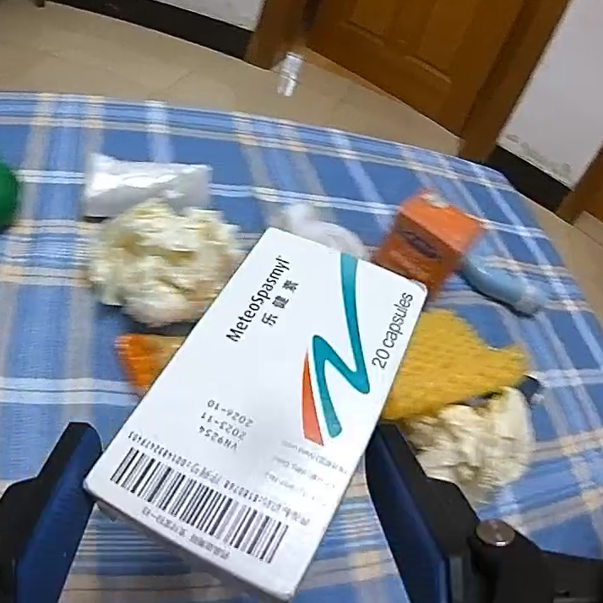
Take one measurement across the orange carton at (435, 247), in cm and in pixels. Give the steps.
True span ≈ 4.5 cm
Edge pixels: (393, 222), (460, 263)
Span in pixels = √((460 - 393)² + (263 - 222)²) = 79 px
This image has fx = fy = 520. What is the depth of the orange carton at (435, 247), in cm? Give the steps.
Depth = focal length × true span / span in pixels = 520 × 4.5 / 79 = 29.6 cm
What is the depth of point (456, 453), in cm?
20.7
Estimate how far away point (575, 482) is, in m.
0.239
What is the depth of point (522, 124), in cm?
159.6
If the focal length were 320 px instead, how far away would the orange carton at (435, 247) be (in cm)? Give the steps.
Depth = focal length × true span / span in pixels = 320 × 4.5 / 79 = 18.2 cm
